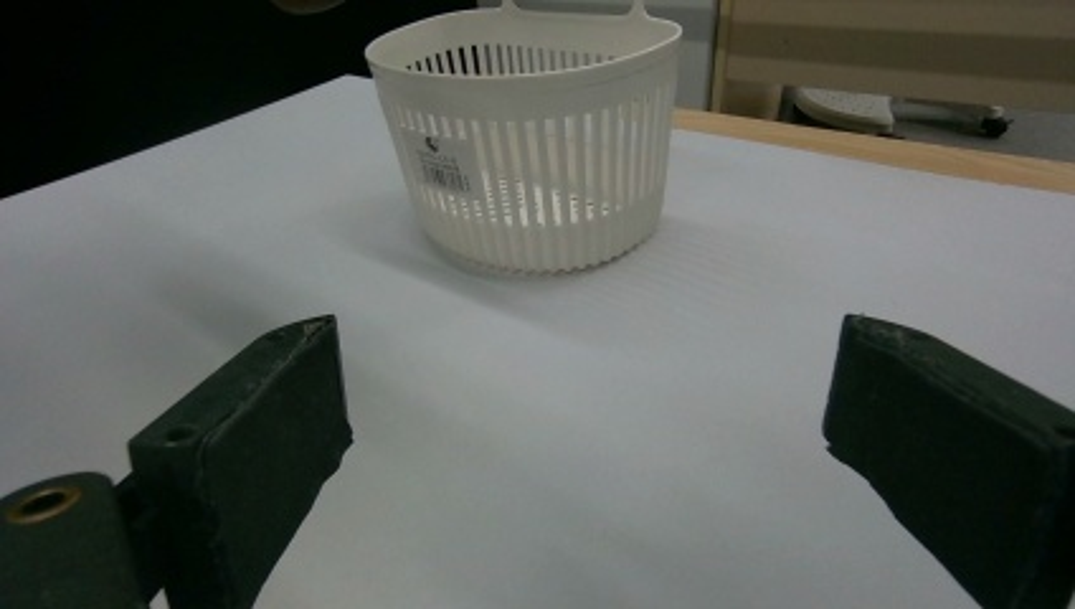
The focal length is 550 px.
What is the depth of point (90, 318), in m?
0.291
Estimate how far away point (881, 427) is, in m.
0.083
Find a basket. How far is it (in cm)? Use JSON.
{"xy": [533, 143], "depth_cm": 24.1}
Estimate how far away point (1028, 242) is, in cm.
26.9
